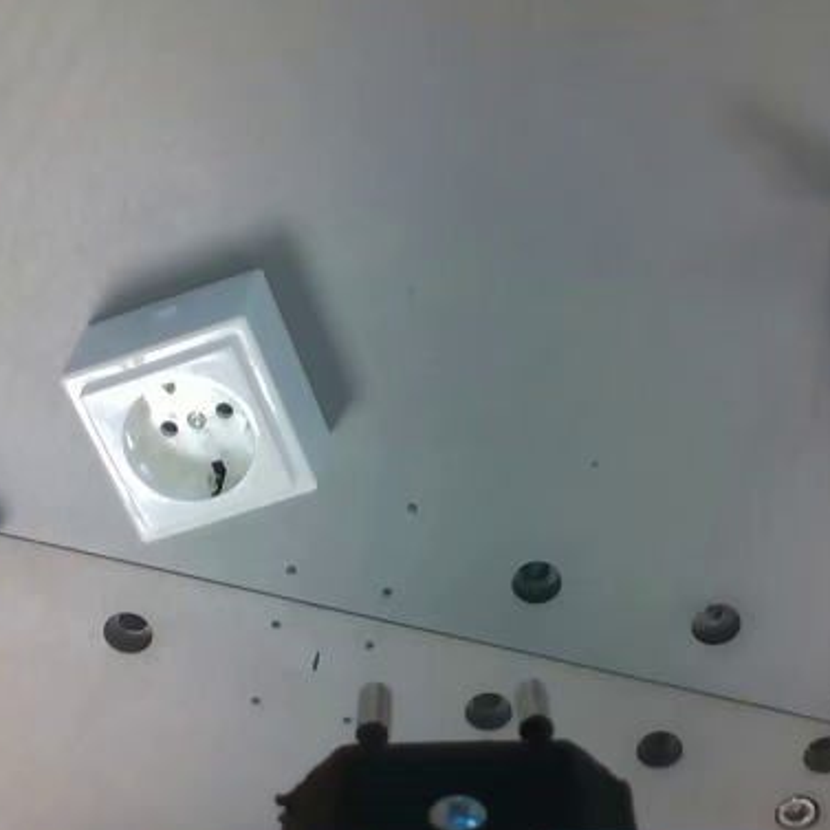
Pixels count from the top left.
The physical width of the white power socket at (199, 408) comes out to 6.8 cm.
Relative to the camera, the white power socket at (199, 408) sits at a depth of 42.1 cm.
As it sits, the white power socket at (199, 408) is 5.1 cm tall.
